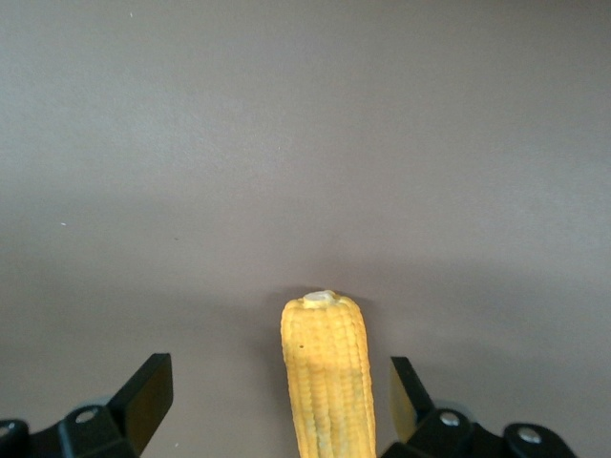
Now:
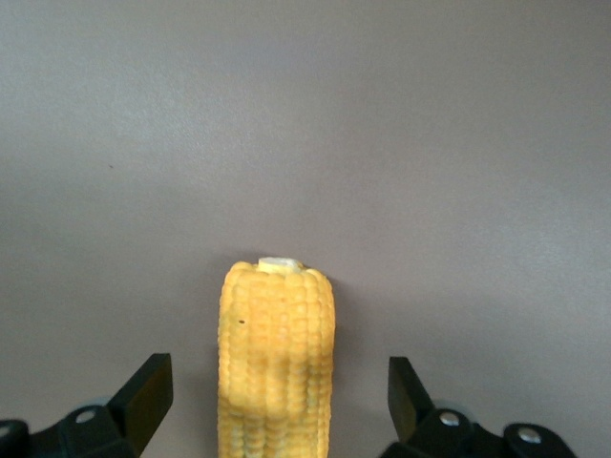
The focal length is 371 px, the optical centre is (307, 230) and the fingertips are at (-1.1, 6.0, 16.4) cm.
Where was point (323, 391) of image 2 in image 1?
[365, 384]
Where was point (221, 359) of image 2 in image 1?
[289, 373]
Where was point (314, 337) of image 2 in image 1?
[353, 348]
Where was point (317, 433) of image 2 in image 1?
[366, 414]
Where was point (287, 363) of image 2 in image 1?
[337, 370]
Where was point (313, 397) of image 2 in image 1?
[359, 390]
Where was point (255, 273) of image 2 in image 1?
[304, 310]
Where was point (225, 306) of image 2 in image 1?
[287, 336]
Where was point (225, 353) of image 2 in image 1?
[292, 369]
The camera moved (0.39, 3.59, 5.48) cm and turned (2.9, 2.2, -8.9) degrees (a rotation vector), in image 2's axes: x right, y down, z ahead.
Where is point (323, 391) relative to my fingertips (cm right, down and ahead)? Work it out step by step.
In image 1: (365, 384)
Lens distortion: small
Without the rotation = (365, 384) rotated by (-2.9, -2.2, 8.9) degrees = (325, 412)
Parallax in y = 412 - 391 = 21 px
Pixels from centre = 412 - 230 = 182 px
Depth = (focal length · move down - pixels from centre · move ahead) / parallax = (371 · 3.59 - 182 · 5.48) / 21 = (1331.89 - 997.36) / 21 = 334.53 / 21 = 15.9 cm
Right of the camera = (x - centre x) · depth / focal length = (323 - 307) · 15.9 / 371 = 0.7 cm
Down from the camera = (y - centre y) · depth / focal length = (391 - 230) · 15.9 / 371 = 6.9 cm
From the fingertips = (right, down, depth) - fingertips = (0.7, 6.9, 15.9) - (-1.1, 6.0, 16.4) = (1.8, 0.9, -0.5) cm
Would the fingertips close on that exact spot? yes
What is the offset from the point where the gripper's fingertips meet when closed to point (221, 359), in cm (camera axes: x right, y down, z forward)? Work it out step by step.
In image 1: (289, 373)
Lens distortion: small
Without the rotation = (289, 373) rotated by (-2.9, -2.2, 8.9) degrees = (250, 390)
Parallax in y = 390 - 359 = 31 px
Pixels from centre = 390 - 230 = 160 px
Depth = (focal length · move down - pixels from centre · move ahead) / parallax = (371 · 3.59 - 160 · 5.48) / 31 = (1331.89 - 876.8) / 31 = 455.09 / 31 = 14.7 cm
Right of the camera = (x - centre x) · depth / focal length = (221 - 307) · 14.7 / 371 = -3.4 cm
Down from the camera = (y - centre y) · depth / focal length = (359 - 230) · 14.7 / 371 = 5.1 cm
From the fingertips = (right, down, depth) - fingertips = (-3.4, 5.1, 14.7) - (-1.1, 6.0, 16.4) = (-2.3, -0.9, -1.7) cm
Would the fingertips close on that exact spot? maybe
